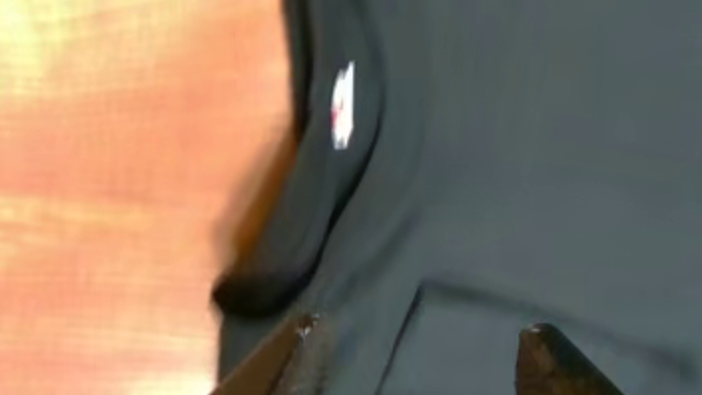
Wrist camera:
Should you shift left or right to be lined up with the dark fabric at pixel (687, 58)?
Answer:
Right
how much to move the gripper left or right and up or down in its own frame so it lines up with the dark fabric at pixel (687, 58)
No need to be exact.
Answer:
12 centimeters right; 3 centimeters down
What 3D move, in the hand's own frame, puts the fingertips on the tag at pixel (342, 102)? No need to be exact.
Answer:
4 centimeters left; 4 centimeters down; 18 centimeters forward
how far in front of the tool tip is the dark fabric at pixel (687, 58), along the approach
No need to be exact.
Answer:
Approximately 21 centimeters
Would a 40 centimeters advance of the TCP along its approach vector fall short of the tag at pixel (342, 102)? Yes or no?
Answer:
No
